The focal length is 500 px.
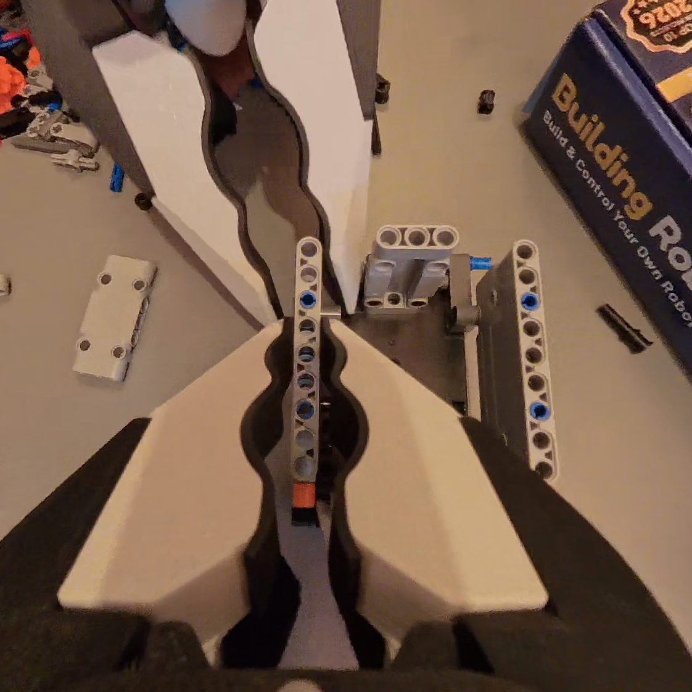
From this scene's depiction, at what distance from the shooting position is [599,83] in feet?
0.639

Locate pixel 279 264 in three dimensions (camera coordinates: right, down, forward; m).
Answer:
(-0.033, -0.037, 0.230)

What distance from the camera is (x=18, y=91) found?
25.1 cm

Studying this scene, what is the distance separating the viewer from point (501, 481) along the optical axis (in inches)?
3.24

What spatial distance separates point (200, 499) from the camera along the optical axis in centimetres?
7.4

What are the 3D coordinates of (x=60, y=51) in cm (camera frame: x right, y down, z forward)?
(-7.9, -8.0, 13.3)

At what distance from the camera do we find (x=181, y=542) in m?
0.067

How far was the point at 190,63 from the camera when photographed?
0.458 feet

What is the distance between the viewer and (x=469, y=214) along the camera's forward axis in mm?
238

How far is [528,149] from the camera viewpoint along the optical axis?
9.73 inches

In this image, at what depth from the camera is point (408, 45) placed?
26.3cm

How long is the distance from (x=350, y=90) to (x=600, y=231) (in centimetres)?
13.5

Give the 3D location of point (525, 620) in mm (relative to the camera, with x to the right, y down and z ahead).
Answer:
(22, 34, 62)
